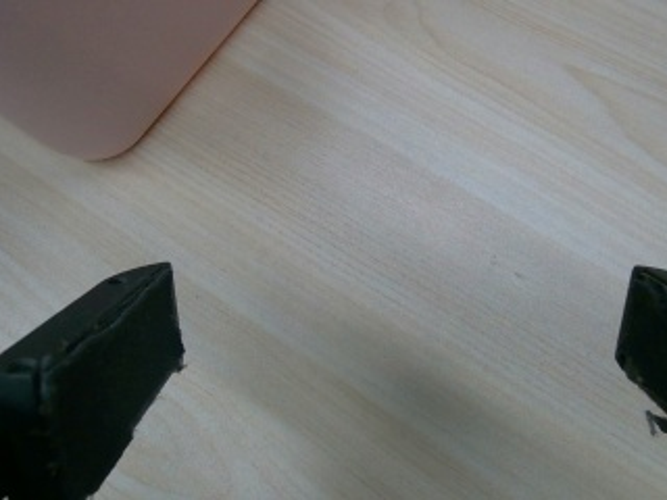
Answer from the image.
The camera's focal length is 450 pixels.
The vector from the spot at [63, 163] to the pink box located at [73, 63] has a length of 4 cm.
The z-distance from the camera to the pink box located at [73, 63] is 15 cm.
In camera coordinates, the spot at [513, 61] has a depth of 18 cm.
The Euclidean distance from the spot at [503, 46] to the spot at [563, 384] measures 13 cm.
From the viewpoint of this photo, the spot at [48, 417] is 6 cm away.
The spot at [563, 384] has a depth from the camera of 14 cm.
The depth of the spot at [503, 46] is 18 cm.
